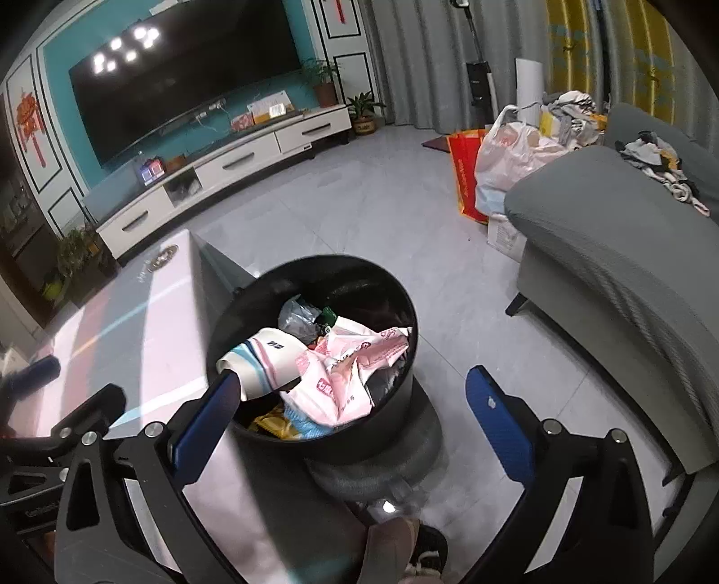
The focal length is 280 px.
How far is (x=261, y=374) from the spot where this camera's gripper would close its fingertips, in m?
0.160

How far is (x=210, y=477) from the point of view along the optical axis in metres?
0.179

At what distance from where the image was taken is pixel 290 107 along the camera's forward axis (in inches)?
69.29

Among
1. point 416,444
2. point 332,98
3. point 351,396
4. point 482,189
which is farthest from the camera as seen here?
point 332,98

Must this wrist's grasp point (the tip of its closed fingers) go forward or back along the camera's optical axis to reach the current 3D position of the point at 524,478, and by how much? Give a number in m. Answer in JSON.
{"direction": "back", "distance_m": 0.073}

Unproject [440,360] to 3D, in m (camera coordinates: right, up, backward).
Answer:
(0.218, -0.174, -0.674)

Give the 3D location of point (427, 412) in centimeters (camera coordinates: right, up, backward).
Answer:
(9.9, -16.6, -34.8)

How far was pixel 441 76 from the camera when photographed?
1.512 meters

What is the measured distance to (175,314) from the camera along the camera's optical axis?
0.336 m

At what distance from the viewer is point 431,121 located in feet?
6.395

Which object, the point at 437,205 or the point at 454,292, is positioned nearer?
the point at 454,292

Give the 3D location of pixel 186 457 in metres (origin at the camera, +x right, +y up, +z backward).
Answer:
(-0.051, -0.050, -0.061)

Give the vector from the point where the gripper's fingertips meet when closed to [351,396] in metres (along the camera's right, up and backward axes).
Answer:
(-0.005, -0.048, -0.084)

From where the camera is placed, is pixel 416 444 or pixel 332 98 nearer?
pixel 416 444

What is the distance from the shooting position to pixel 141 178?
133.7 centimetres

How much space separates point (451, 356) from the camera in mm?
673

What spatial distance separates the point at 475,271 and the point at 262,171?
1633 mm

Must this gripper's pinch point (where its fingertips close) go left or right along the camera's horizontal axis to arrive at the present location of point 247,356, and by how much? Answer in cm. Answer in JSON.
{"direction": "left", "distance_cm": 11.3}

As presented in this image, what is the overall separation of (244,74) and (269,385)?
7.103 feet

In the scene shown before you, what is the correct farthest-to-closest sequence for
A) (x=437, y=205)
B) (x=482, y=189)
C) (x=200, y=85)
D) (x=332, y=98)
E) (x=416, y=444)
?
(x=332, y=98)
(x=200, y=85)
(x=437, y=205)
(x=482, y=189)
(x=416, y=444)

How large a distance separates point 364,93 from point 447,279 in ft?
6.897

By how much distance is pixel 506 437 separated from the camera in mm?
72

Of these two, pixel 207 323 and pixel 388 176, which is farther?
pixel 388 176

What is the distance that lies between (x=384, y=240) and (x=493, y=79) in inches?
48.91

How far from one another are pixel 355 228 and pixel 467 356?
2.336 feet

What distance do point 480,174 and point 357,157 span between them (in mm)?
1206

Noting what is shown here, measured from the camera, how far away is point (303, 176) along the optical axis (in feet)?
5.568
